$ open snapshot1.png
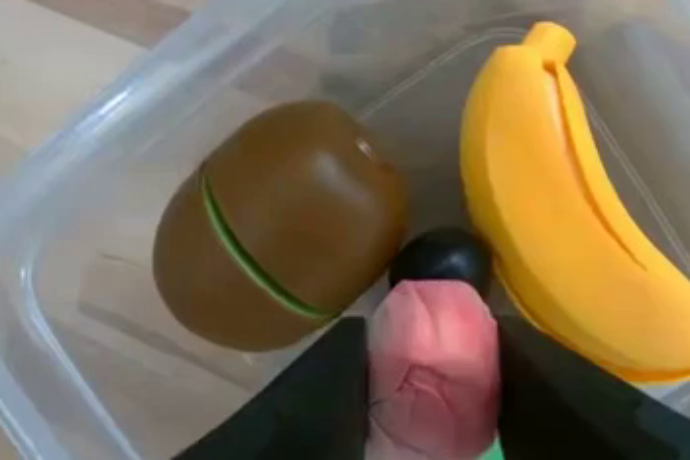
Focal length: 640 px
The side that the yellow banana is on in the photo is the right.
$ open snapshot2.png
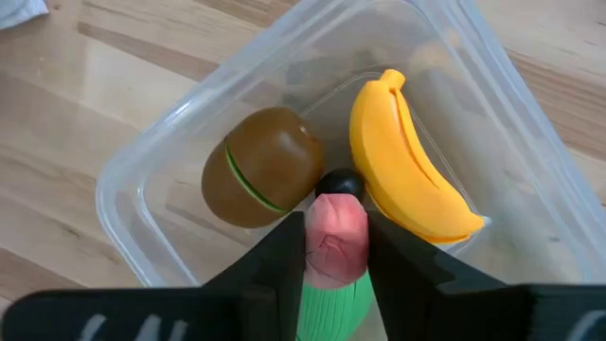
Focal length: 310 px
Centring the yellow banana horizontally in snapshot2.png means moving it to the left.
